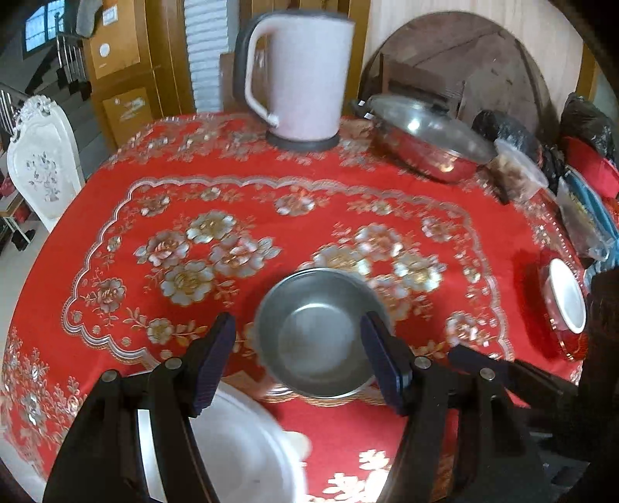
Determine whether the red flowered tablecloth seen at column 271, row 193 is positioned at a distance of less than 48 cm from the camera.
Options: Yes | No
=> Yes
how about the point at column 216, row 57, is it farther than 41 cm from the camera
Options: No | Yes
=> Yes
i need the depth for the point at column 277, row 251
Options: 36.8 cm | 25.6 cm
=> 25.6 cm
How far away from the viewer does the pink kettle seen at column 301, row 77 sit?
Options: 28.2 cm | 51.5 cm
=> 28.2 cm
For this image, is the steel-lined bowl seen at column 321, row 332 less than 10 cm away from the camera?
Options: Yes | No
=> No
